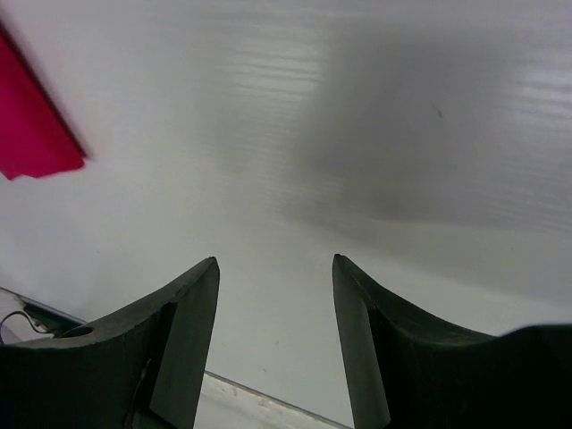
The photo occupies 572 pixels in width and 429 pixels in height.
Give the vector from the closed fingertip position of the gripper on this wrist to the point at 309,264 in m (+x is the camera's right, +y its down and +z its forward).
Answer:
(0.018, 0.007, 0.050)

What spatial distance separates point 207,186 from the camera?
0.187m

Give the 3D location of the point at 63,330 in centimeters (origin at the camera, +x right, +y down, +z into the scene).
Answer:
(-31.8, 16.1, 49.6)

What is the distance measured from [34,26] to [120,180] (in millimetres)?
86

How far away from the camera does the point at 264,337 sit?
0.945 ft

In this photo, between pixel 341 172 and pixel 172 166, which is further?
pixel 172 166

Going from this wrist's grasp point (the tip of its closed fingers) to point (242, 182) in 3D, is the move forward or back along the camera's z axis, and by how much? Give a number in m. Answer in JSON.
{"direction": "forward", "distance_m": 0.026}

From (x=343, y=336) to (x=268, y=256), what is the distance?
0.090 m

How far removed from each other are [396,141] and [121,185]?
0.168 metres

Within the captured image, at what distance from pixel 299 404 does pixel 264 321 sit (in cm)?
16.0

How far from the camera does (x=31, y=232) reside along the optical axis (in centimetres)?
32.8

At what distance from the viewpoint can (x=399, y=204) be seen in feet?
0.486

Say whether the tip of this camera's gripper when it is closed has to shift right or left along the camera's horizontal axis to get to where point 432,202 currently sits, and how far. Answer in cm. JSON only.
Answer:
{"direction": "right", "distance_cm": 6.3}

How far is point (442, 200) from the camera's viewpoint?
139 mm

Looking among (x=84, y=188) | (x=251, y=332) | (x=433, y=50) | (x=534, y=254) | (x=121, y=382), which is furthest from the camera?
(x=251, y=332)

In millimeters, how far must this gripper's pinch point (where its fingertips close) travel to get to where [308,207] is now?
35

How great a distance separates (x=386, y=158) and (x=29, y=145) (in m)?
0.191

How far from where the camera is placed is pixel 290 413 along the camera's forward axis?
395 mm

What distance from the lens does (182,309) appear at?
99 millimetres

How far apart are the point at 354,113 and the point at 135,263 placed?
229 mm

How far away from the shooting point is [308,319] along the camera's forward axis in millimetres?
242

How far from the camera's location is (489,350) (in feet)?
0.133

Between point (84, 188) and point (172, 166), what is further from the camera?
point (84, 188)

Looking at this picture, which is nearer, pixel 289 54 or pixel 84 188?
pixel 289 54

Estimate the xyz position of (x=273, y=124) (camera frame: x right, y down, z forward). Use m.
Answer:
(-0.006, -0.038, 0.145)

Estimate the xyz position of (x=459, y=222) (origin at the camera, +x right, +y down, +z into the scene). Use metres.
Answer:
(0.070, 0.002, 0.143)

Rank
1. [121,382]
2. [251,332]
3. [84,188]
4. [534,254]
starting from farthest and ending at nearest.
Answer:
[251,332]
[84,188]
[534,254]
[121,382]
